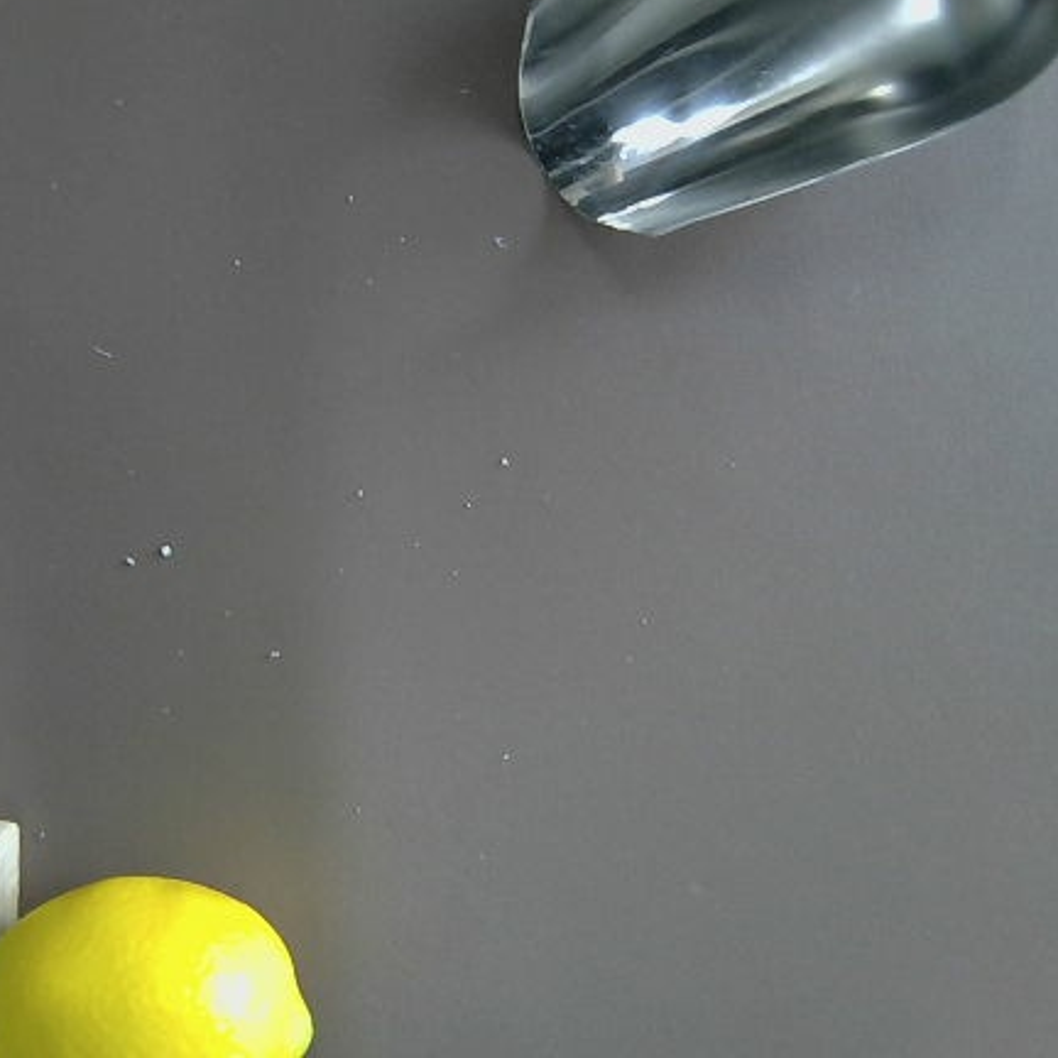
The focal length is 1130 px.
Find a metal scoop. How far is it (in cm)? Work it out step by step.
Position in the image: (757, 40)
Opposite edges: (522, 58), (1051, 58)
Size in the image = 1051 − 522 = 529 px
Real size ≈ 13.2 cm
Distance from the camera = focal length × real size / size in the image = 1130 × 13.2 / 529 = 28.2 cm
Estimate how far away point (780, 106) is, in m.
0.295
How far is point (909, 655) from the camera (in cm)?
33.2
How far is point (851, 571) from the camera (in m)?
0.330
